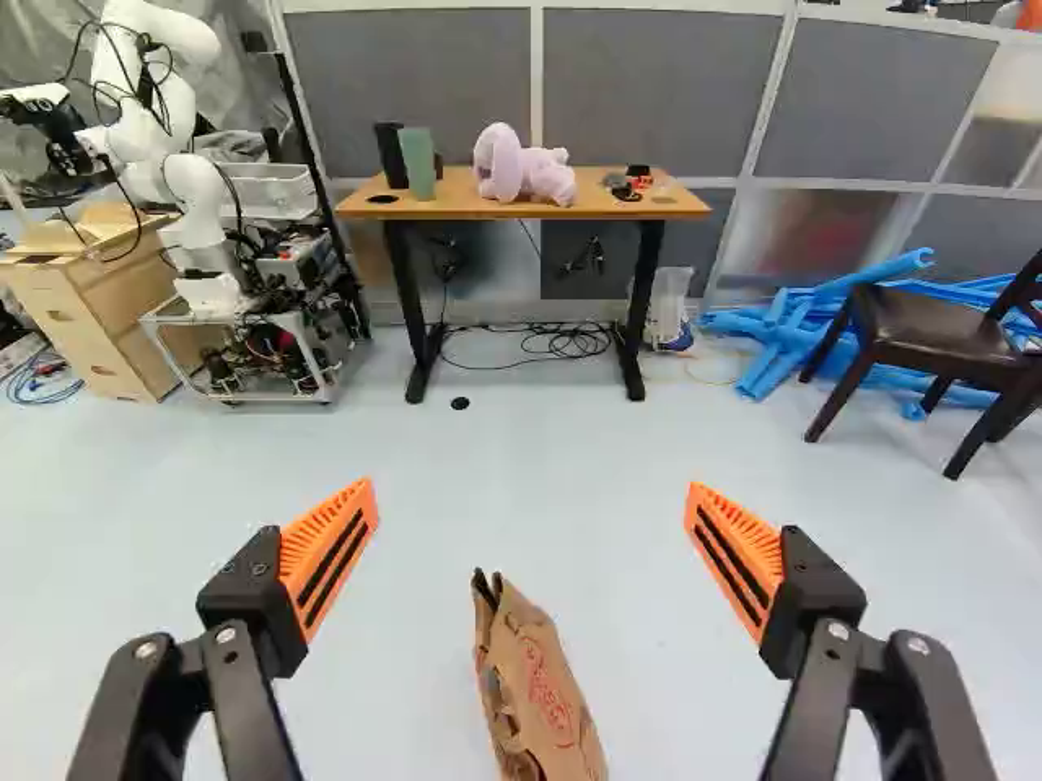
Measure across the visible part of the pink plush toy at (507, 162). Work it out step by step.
Real span ≈ 27.4 cm
Edge pixels: (473, 161), (568, 166)
Span in the image = √((568 − 473)² + (166 − 161)²) = 95 px
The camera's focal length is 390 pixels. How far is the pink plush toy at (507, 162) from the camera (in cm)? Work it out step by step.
Depth = focal length × real span / span in the image = 390 × 27.4 / 95 = 112.5 cm
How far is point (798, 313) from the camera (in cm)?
173.3
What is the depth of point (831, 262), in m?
1.79
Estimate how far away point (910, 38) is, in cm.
124.7
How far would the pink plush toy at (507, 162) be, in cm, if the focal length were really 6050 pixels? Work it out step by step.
Depth = focal length × real span / span in the image = 6050 × 27.4 / 95 = 1744.9 cm
